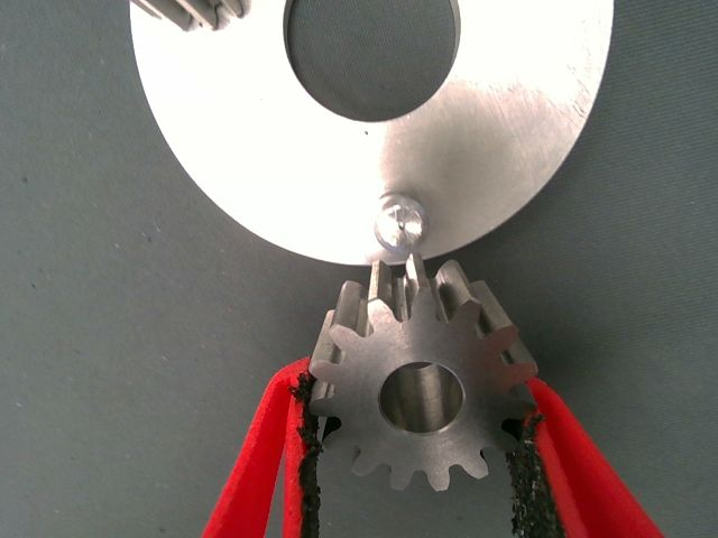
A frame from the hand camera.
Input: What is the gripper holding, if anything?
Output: The gripper is holding a silvery metal gear with a round hole through its middle.
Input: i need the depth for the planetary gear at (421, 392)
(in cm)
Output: About 8.8 centimeters.
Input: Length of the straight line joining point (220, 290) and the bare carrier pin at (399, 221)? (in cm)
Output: About 6.5 centimeters.
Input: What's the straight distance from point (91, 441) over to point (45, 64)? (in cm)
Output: About 13.0 centimeters.
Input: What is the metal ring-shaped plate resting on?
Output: The metal plate is resting on a dark grey surface.
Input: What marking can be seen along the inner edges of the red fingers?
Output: The red fingers have rough, ragged black patches along their inner edges.
